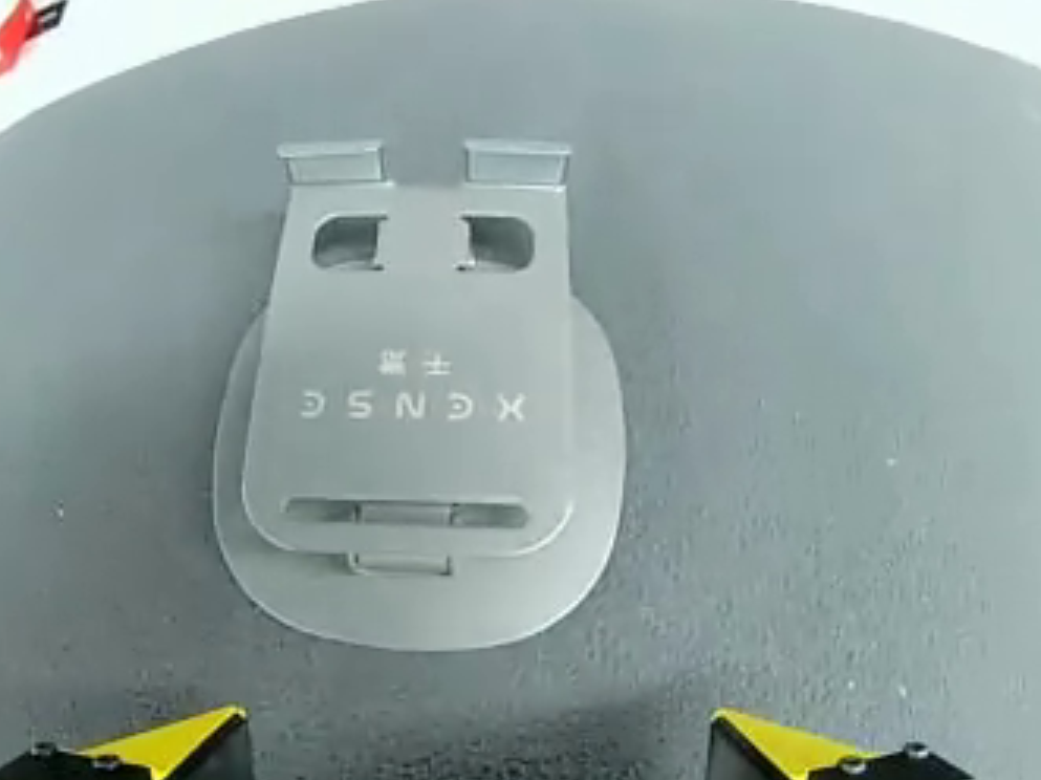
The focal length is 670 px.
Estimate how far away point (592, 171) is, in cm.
14.9
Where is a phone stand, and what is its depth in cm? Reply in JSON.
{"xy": [413, 419], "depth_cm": 11.6}
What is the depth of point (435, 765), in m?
0.12
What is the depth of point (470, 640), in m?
0.12
